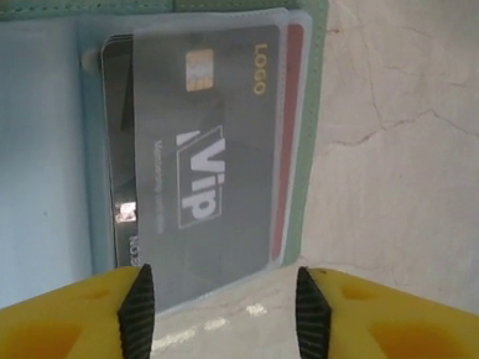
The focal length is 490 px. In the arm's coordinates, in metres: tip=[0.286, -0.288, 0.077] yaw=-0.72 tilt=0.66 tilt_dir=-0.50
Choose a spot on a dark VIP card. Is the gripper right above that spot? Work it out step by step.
Dark VIP card: at (206, 88)
Going straight down, the gripper lands at: (115, 197)
Gap right in the picture ≈ 0.029 m
Gap up in the picture ≈ 0.025 m
Picture right, in the arm's axes = (cos(yaw), sin(yaw)) = (cos(-0.72), sin(-0.72)) = (0.752, -0.659)
Picture up, in the arm's axes = (-sin(yaw), cos(yaw)) = (0.659, 0.752)
Move = gap right · picture right + gap up · picture up = 0.029 · (0.752, -0.659) + 0.025 · (0.659, 0.752) = (0.038, 0.000) m
Goal = tip + move = (0.286, -0.288) + (0.038, 0.000) = (0.324, -0.288) m
Distance to move = √(0.038² + 0.000²) = 0.038 m
Lined up (within 0.02 m)? 0.038 ≥ 0.02, so no
